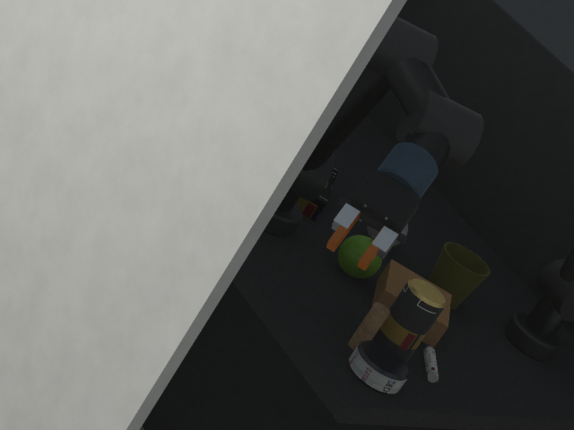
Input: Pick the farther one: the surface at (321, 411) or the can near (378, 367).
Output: the surface at (321, 411)
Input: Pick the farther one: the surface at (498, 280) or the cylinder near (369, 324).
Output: the surface at (498, 280)
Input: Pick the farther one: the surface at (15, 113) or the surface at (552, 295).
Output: the surface at (552, 295)
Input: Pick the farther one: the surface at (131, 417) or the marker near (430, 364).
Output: the marker near (430, 364)
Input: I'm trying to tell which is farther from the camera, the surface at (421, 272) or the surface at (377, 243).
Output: the surface at (421, 272)
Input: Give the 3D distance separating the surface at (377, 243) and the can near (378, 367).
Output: 19 centimetres
